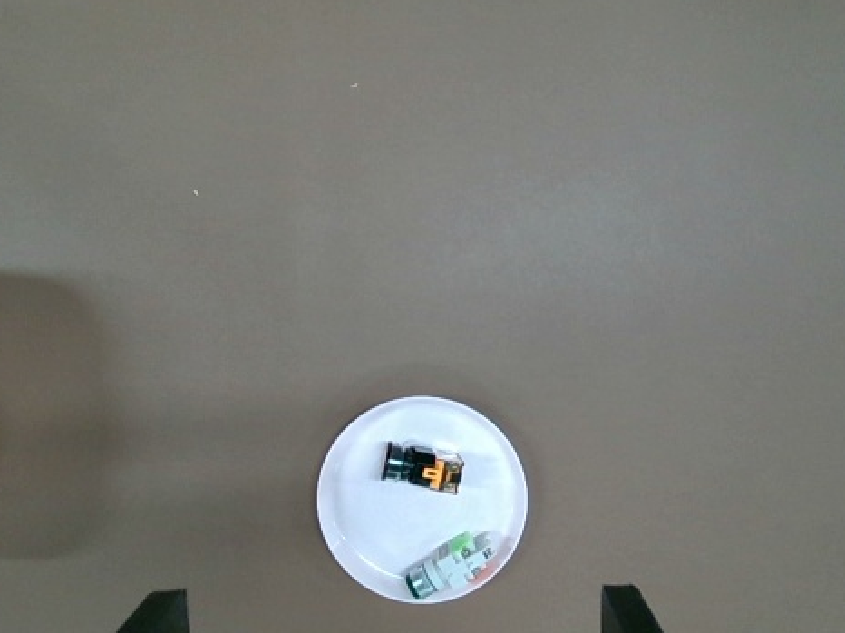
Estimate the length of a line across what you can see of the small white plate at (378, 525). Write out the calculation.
Actual size ≈ 18.4 cm
Edge pixels: (322, 533), (516, 456)
Size in pixels = √((516 - 322)² + (533 - 456)²) = 209 px
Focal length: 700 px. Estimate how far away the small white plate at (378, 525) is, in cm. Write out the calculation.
Depth = focal length · actual size / size in pixels = 700 · 18.4 / 209 = 61.6 cm
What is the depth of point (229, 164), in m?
0.61
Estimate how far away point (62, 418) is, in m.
0.63
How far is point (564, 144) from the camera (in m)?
0.61
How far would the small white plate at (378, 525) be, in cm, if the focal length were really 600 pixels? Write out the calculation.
Depth = focal length · actual size / size in pixels = 600 · 18.4 / 209 = 52.8 cm
